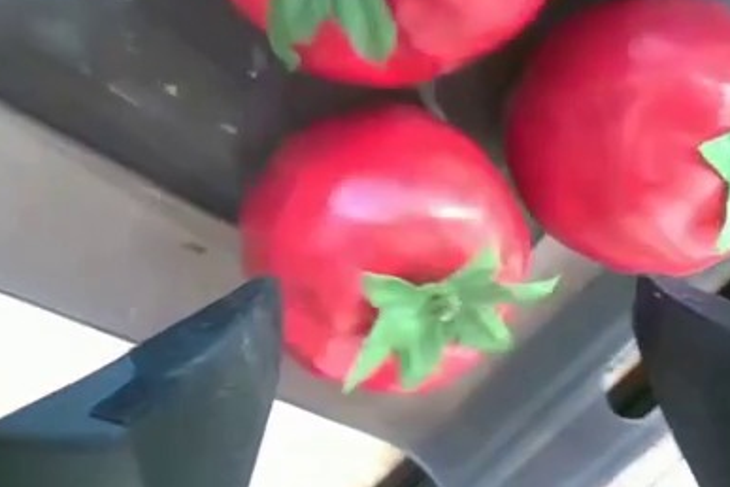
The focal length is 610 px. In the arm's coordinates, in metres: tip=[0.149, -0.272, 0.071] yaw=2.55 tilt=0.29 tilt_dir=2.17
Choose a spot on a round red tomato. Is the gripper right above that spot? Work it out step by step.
Round red tomato: pixel (383, 225)
Going straight down, the gripper lands at: (427, 227)
Error right in the picture ≈ -0.009 m
Error up in the picture ≈ 0.001 m
Picture right, in the arm's axes = (cos(yaw), sin(yaw)) = (cos(2.55), sin(2.55)) = (-0.830, 0.558)
Picture up, in the arm's axes = (-sin(yaw), cos(yaw)) = (-0.558, -0.830)
Move = error right · picture right + error up · picture up = -0.009 · (-0.830, 0.558) + 0.001 · (-0.558, -0.830) = (0.007, -0.006) m
Target = tip + move = (0.149, -0.272) + (0.007, -0.006) = (0.156, -0.278) m
Distance to move = √(0.007² + (-0.006)²) = 0.009 m
Lined up (within 0.02 m)? 0.009 < 0.02, so yes
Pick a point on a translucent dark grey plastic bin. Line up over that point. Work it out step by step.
Translucent dark grey plastic bin: pixel (51, 106)
Going straight down, the gripper lands at: (427, 227)
Error right in the picture ≈ -0.082 m
Error up in the picture ≈ 0.017 m
Picture right, in the arm's axes = (cos(yaw), sin(yaw)) = (cos(2.55), sin(2.55)) = (-0.830, 0.558)
Picture up, in the arm's axes = (-sin(yaw), cos(yaw)) = (-0.558, -0.830)
Move = error right · picture right + error up · picture up = -0.082 · (-0.830, 0.558) + 0.017 · (-0.558, -0.830) = (0.059, -0.060) m
Target = tip + move = (0.149, -0.272) + (0.059, -0.060) = (0.208, -0.332) m
Distance to move = √(0.059² + (-0.060)²) = 0.084 m
Lined up already (within 0.02 m)? 0.084 ≥ 0.02, so no
